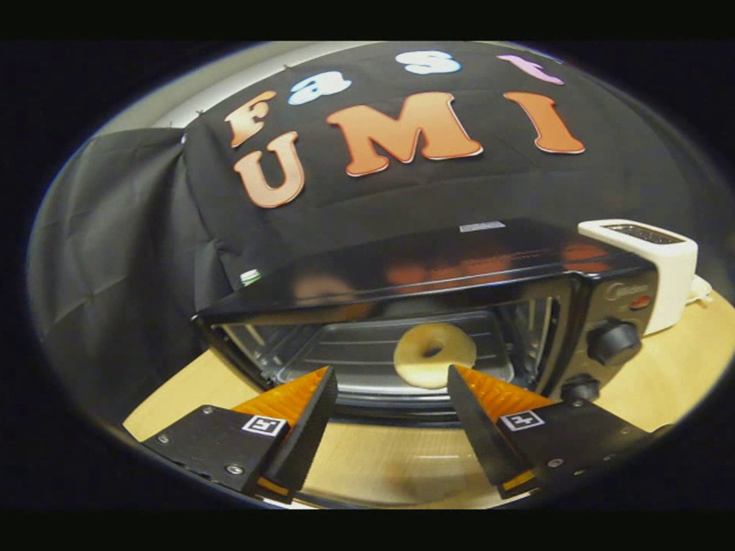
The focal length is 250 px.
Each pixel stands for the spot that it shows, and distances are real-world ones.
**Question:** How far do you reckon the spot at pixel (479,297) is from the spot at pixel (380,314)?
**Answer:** It's about 0.054 m.

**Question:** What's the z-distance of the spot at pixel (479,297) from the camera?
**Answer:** 0.112 m or so.

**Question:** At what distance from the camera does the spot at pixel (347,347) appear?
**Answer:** About 0.282 m from the camera.

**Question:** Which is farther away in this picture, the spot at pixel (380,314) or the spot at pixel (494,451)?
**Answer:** The spot at pixel (380,314).

